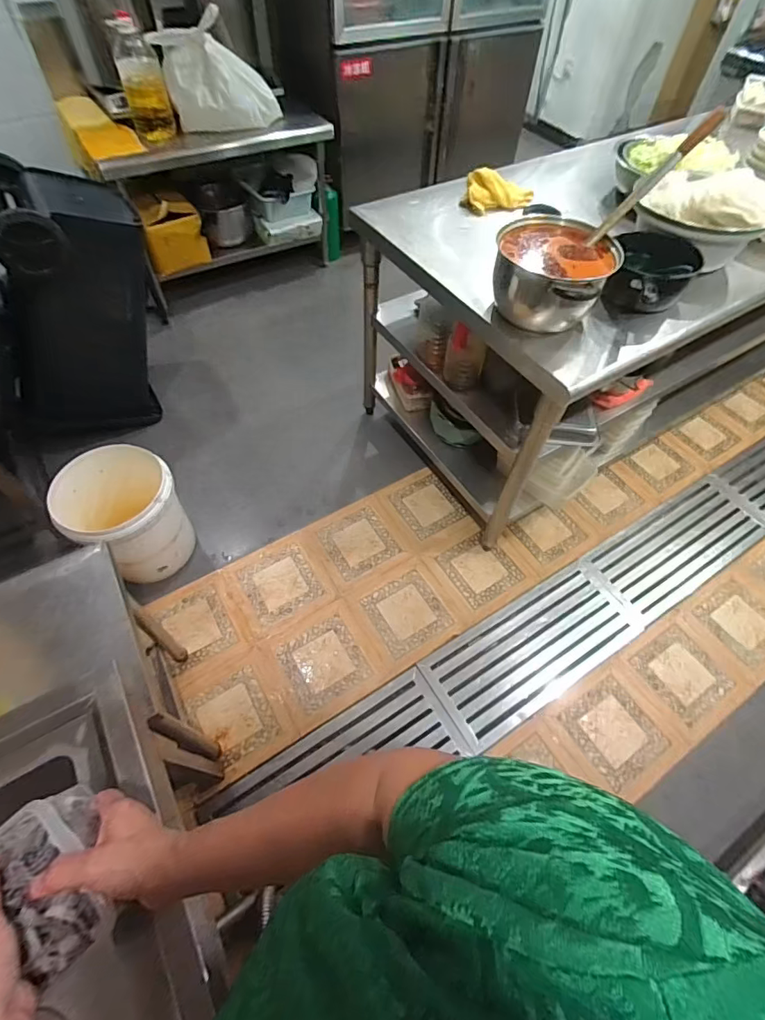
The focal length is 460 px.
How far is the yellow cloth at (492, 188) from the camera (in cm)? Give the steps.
Opposite edges: (462, 198), (533, 198)
Actual span ≈ 20.1 cm
Span in the image = 533 - 462 = 71 px
Depth = focal length · actual span / span in the image = 460 · 20.1 / 71 = 130.2 cm
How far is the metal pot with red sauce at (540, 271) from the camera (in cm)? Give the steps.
Opposite edges: (493, 266), (620, 266)
Actual span ≈ 27.6 cm
Span in the image = 620 - 493 = 127 px
Depth = focal length · actual span / span in the image = 460 · 27.6 / 127 = 100.0 cm
